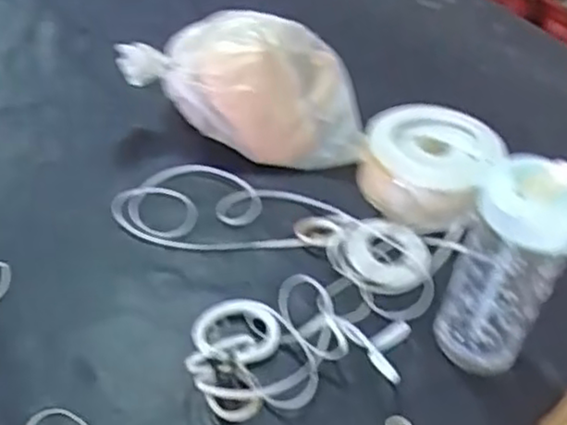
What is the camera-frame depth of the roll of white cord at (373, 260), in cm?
78.4
